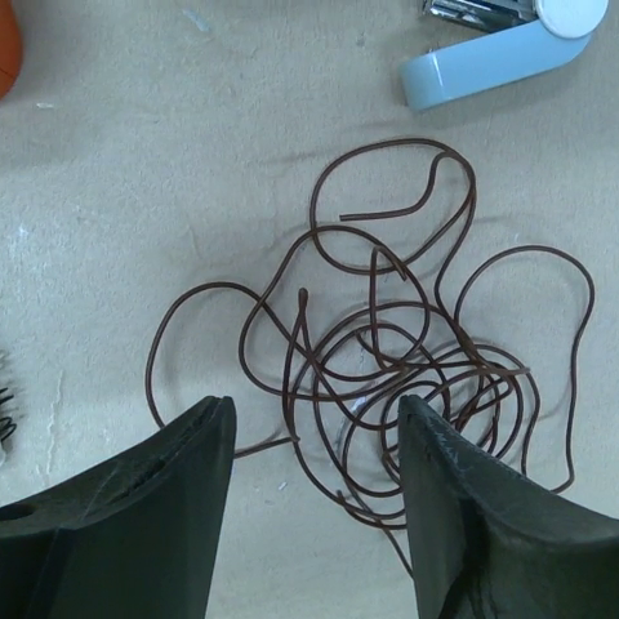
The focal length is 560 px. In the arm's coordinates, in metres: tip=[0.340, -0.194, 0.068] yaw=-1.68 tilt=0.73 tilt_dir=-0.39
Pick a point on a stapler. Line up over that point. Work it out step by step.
Stapler: pixel (538, 31)
Going straight down, the gripper lands at: (285, 364)
Offset right in the picture ≈ 0.076 m
Offset up in the picture ≈ 0.110 m
Picture right, in the arm's axes = (cos(yaw), sin(yaw)) = (cos(-1.68), sin(-1.68)) = (-0.109, -0.994)
Picture up, in the arm's axes = (-sin(yaw), cos(yaw)) = (0.994, -0.109)
Move = offset right × picture right + offset up × picture up = 0.076 × (-0.109, -0.994) + 0.110 × (0.994, -0.109) = (0.101, -0.088) m
New position = tip + move = (0.340, -0.194) + (0.101, -0.088) = (0.441, -0.282) m
Length of the move = √(0.101² + (-0.088)²) = 0.134 m
Lined up to begin with (within 0.02 m)? 0.134 ≥ 0.02, so no
